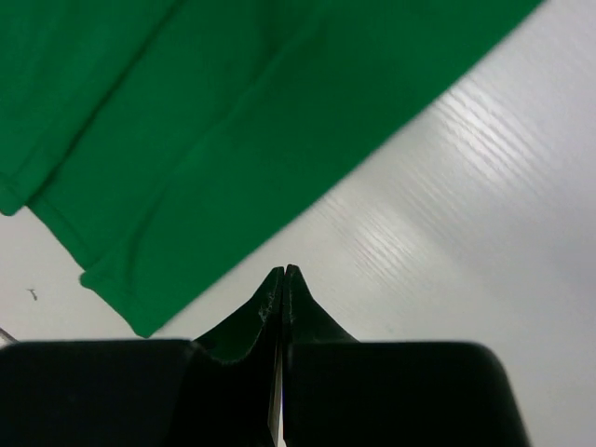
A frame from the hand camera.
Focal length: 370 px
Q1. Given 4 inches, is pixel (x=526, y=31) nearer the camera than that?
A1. no

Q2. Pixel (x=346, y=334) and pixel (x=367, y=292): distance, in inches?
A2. 6.4

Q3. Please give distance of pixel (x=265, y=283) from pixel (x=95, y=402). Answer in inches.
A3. 3.7

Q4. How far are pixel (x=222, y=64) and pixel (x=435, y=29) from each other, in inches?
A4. 4.4

